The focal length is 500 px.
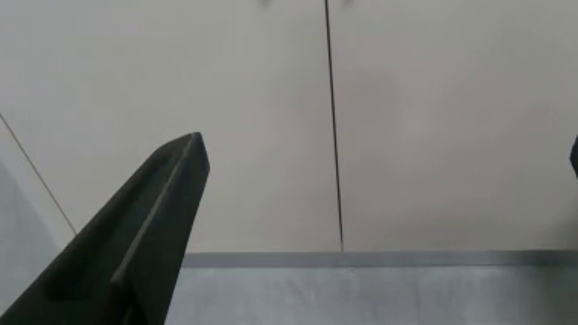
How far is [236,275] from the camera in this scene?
87.5 centimetres

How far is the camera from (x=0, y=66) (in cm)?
58.8

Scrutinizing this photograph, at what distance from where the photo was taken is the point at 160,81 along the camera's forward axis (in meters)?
0.581

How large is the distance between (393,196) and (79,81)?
1.329 ft

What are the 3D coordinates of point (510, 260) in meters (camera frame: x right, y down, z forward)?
(0.377, 0.169, 0.817)

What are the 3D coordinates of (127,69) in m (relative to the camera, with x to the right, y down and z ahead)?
(-0.176, -0.102, 0.574)

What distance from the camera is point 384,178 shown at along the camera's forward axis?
0.651m

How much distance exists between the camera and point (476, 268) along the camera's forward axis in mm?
827

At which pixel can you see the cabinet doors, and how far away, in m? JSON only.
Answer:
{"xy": [329, 41], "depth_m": 0.527}

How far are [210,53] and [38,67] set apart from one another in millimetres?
192

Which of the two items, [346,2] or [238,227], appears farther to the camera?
[238,227]

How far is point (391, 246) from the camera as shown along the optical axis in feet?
2.442

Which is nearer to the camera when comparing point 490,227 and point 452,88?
point 452,88

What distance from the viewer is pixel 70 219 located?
758 millimetres

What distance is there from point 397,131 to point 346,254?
324 millimetres

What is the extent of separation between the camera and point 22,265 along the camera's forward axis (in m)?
0.726

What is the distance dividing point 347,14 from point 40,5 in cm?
30.6
